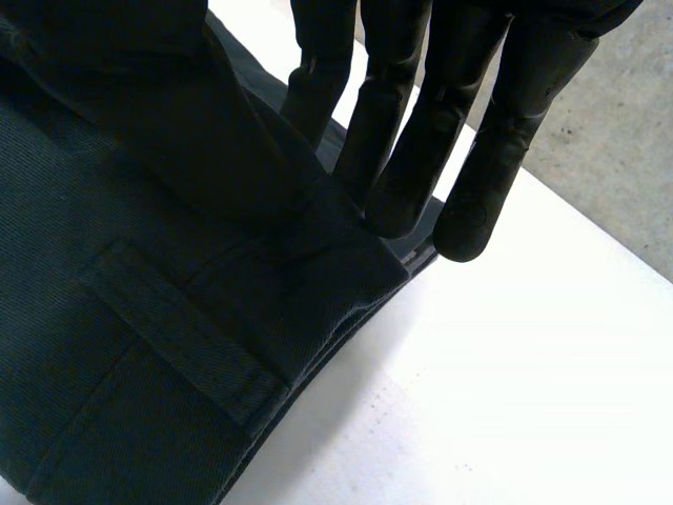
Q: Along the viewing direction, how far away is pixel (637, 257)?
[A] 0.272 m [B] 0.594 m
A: B
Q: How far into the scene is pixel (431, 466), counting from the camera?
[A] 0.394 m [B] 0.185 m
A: B
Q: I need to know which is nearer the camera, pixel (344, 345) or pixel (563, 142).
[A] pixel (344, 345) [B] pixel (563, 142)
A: A
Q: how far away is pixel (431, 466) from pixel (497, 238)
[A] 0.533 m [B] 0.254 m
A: B
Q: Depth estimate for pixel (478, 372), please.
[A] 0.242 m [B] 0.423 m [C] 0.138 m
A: A
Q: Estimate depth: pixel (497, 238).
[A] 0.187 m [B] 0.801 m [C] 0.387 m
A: C
